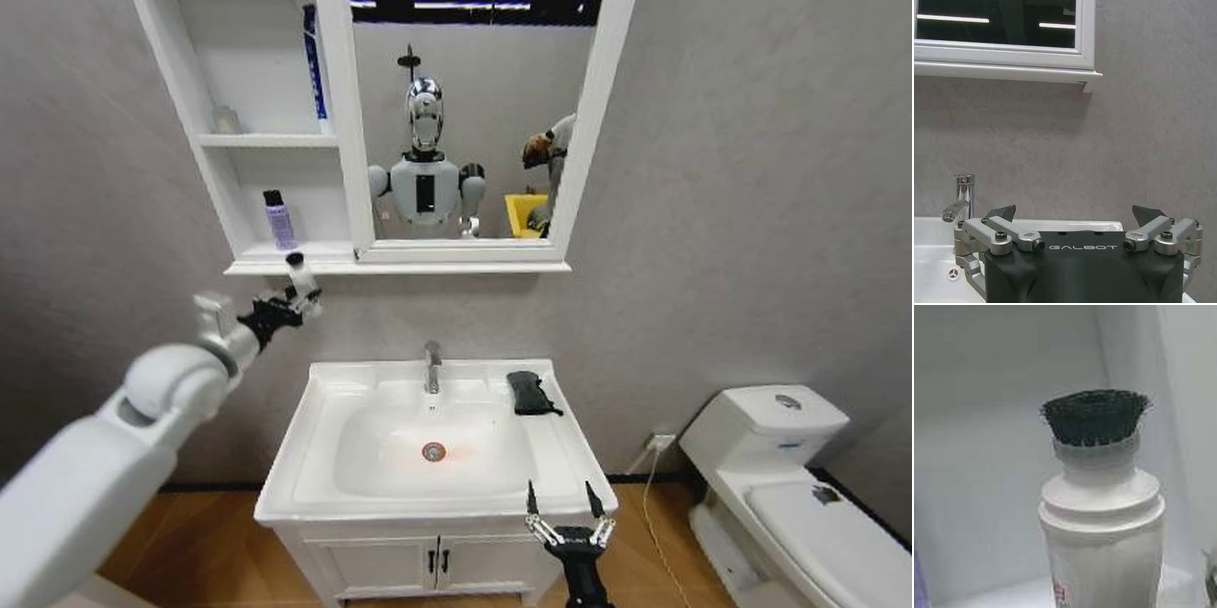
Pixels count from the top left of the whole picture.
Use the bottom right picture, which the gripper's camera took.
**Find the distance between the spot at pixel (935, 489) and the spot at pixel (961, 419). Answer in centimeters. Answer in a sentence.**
I get 4.7 cm.

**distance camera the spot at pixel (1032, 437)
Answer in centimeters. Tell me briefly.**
Somewhere near 39.1 cm.

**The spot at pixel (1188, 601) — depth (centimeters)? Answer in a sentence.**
Its depth is about 33.6 cm.

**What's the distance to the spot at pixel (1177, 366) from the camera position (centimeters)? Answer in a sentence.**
The spot at pixel (1177, 366) sits about 29.9 cm away.

